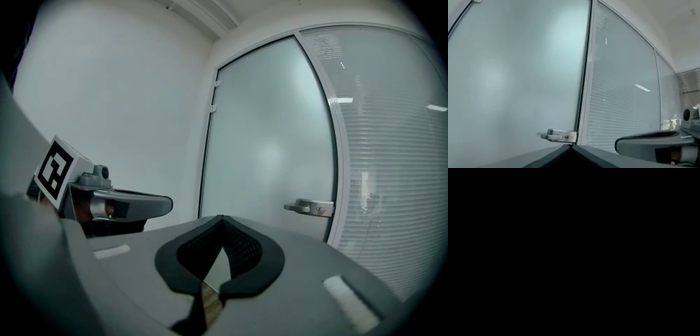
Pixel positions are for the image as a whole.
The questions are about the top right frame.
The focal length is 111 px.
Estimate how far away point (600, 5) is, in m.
0.948
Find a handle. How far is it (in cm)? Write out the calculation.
Location: (560, 137)
Opposite edges: (541, 134), (576, 138)
Apparent span = √((576 - 541)² + (138 - 134)²) = 35 px
Physical span ≈ 19.8 cm
Distance from the camera = focal length × physical span / apparent span = 111 × 19.8 / 35 = 62.8 cm
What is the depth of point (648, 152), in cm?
11.0
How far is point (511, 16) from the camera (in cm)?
56.5
